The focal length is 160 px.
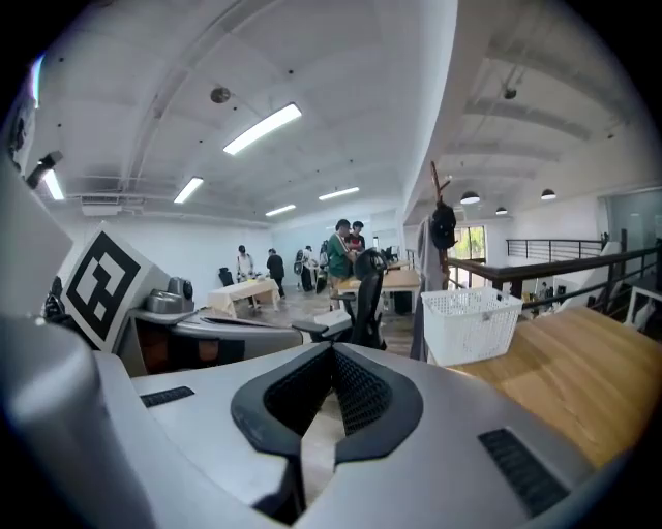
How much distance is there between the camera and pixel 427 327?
56.9 centimetres

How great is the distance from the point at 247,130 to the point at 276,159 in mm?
2060

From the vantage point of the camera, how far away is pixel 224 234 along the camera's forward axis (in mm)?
4365

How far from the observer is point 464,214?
4.555m

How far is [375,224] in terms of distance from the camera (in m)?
5.081

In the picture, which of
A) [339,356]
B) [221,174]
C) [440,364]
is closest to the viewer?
[339,356]

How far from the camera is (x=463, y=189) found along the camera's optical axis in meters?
4.181

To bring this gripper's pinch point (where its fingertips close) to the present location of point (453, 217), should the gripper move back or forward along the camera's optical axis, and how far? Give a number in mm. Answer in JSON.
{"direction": "forward", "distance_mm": 639}

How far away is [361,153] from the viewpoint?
11.137ft

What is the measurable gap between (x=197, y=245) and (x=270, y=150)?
3231mm

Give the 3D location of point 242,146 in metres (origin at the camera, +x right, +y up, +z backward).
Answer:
(-1.164, 1.542, -1.560)

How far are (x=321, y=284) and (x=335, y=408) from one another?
180.5 cm

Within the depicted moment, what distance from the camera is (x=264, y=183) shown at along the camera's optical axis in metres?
4.088

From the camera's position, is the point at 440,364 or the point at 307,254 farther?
the point at 307,254

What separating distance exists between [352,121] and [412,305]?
358.2cm

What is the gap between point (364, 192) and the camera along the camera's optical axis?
4.920 m

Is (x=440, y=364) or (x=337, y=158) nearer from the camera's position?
(x=440, y=364)

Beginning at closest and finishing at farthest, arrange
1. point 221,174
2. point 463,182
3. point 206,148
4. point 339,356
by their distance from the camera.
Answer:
point 339,356
point 206,148
point 221,174
point 463,182

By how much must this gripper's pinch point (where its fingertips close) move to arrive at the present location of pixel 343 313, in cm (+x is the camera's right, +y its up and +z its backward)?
(10.5, -35.9, -116.1)

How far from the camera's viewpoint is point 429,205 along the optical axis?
16.911ft

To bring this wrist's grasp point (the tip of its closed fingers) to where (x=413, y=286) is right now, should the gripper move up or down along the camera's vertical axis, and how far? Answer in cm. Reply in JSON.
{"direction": "down", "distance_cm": 18.2}

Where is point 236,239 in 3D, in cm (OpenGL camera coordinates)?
(-324.6, 86.5, -474.1)

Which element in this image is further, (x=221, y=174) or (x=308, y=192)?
(x=308, y=192)

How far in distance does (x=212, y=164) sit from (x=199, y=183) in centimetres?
104.0

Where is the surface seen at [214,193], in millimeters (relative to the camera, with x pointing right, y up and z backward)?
(-3404, 2059, -3637)

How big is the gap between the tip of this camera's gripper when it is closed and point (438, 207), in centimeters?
102.6

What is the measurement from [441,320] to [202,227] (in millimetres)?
5415
